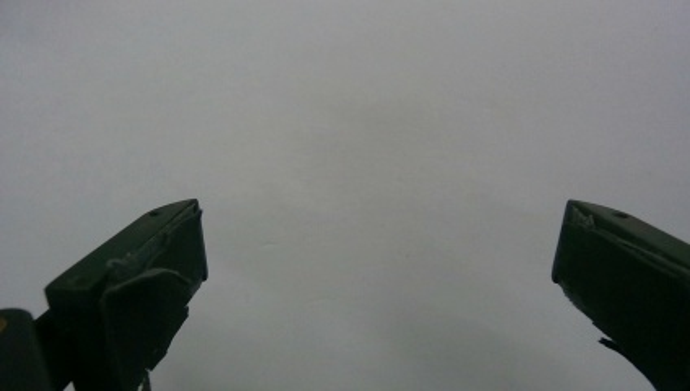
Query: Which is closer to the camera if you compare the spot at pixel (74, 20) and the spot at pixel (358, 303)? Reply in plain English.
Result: Between the spot at pixel (358, 303) and the spot at pixel (74, 20), the nearer to the camera turns out to be the spot at pixel (358, 303).
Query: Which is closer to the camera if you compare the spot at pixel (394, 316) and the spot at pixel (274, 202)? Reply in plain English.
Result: Between the spot at pixel (274, 202) and the spot at pixel (394, 316), the nearer to the camera turns out to be the spot at pixel (394, 316).
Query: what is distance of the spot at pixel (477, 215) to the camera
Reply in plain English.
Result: The depth at the spot at pixel (477, 215) is 16.7 centimeters.
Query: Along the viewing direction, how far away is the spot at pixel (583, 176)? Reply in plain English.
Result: The spot at pixel (583, 176) lies at roughly 17.2 centimeters from the camera.
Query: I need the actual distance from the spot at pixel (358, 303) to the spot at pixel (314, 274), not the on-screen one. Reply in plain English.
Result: The distance of the spot at pixel (358, 303) from the spot at pixel (314, 274) is about 2.4 centimeters.
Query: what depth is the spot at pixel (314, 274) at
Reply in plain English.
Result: The spot at pixel (314, 274) lies at roughly 16.0 centimeters from the camera.
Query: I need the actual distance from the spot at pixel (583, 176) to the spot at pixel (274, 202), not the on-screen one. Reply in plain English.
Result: The spot at pixel (583, 176) and the spot at pixel (274, 202) sit about 15.3 centimeters from each other.
